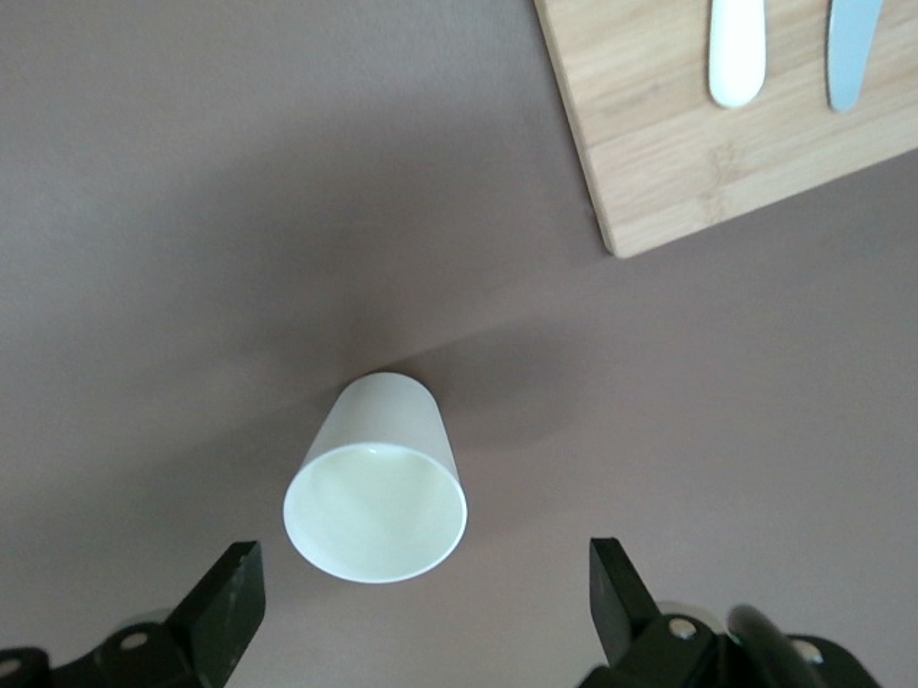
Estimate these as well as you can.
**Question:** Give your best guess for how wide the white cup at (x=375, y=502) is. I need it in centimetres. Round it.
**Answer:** 7 centimetres.

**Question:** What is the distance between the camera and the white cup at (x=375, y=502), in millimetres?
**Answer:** 279 millimetres.

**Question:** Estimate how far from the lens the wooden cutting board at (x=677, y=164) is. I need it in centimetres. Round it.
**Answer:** 24 centimetres.

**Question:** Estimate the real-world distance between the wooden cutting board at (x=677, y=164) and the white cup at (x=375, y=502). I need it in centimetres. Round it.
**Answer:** 21 centimetres.

